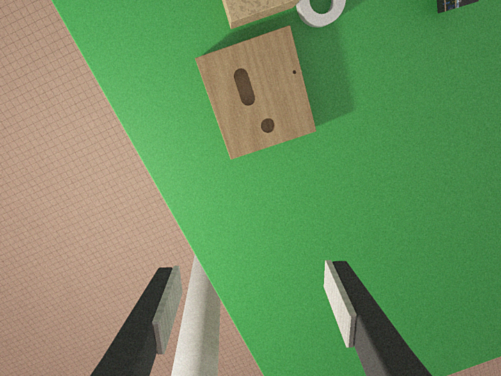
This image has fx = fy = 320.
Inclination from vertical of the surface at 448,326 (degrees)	90°
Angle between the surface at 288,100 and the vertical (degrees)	90°
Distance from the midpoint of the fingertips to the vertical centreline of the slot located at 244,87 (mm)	62 mm
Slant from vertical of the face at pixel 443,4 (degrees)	0°
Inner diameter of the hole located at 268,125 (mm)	19 mm
